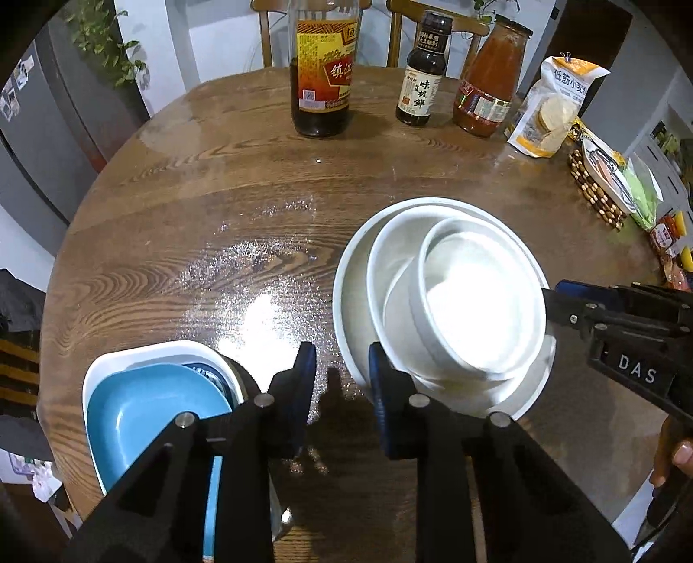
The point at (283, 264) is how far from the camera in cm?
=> ~19.5 cm
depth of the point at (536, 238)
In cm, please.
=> ~23.2 cm
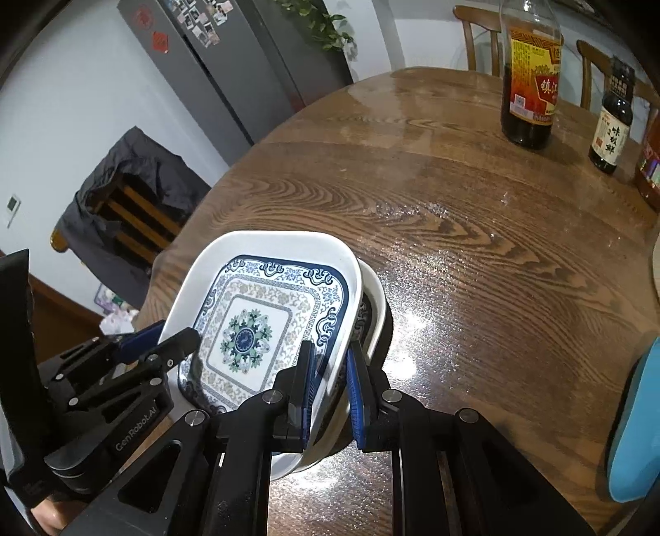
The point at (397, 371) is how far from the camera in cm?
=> ~14.4 cm
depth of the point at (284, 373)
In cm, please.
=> ~9.8 cm
